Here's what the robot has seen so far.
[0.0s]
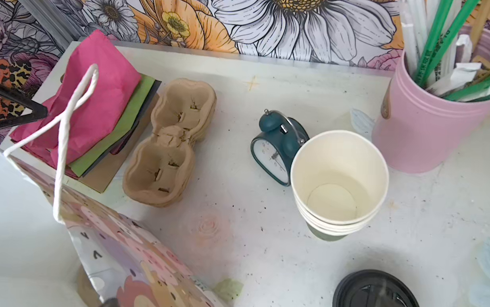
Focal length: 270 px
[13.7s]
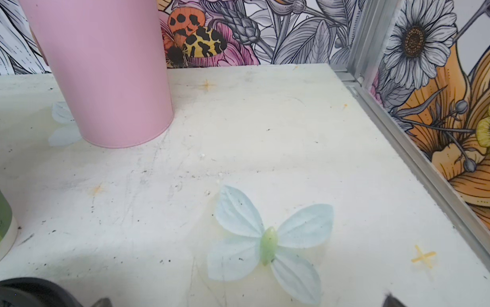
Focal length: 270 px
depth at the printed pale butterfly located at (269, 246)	8.3in
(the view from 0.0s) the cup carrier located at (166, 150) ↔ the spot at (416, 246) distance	15.2in
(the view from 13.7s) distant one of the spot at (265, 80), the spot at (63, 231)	the spot at (265, 80)
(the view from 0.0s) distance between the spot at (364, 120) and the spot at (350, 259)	8.2in
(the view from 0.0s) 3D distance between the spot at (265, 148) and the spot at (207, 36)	12.5in
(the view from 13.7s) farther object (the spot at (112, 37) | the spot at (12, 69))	the spot at (12, 69)
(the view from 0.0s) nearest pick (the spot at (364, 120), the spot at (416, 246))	the spot at (416, 246)
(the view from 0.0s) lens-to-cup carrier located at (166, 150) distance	17.3in
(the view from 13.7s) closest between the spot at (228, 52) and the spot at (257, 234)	the spot at (257, 234)
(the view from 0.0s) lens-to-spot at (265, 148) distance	15.5in
